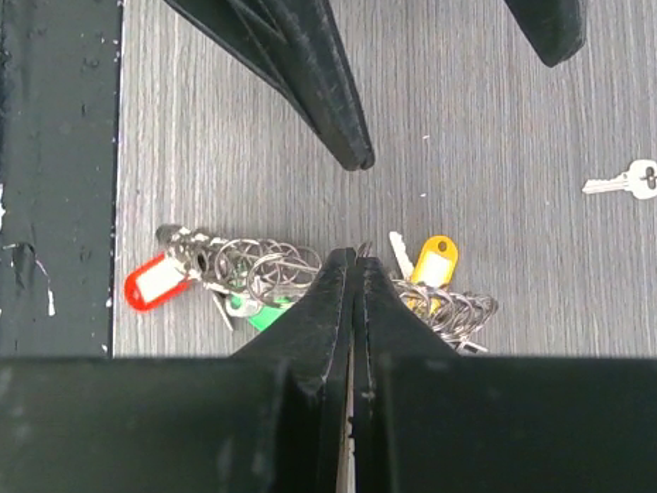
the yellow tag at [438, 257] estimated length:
3 centimeters
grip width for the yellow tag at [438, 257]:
2 centimeters
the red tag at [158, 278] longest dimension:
3 centimeters
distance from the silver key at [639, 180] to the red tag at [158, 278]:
29 centimeters
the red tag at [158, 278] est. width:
2 centimeters
